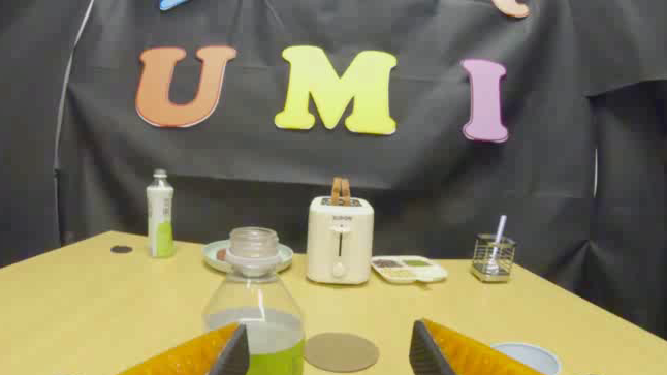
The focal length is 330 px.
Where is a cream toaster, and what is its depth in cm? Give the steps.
Pixel: (341, 239)
Edge pixels: (306, 230), (373, 233)
Apparent size = √((373 - 306)² + (233 - 230)²) = 67 px
Actual size ≈ 12.5 cm
Distance = focal length · actual size / apparent size = 330 · 12.5 / 67 = 61.6 cm
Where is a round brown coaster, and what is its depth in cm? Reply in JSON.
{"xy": [341, 353], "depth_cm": 35.8}
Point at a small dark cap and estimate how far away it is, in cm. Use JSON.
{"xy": [120, 248], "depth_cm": 66.9}
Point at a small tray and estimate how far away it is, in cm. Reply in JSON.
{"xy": [408, 269], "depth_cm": 68.7}
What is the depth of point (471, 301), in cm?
53.6
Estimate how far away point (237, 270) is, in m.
0.17
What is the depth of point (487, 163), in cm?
91.9
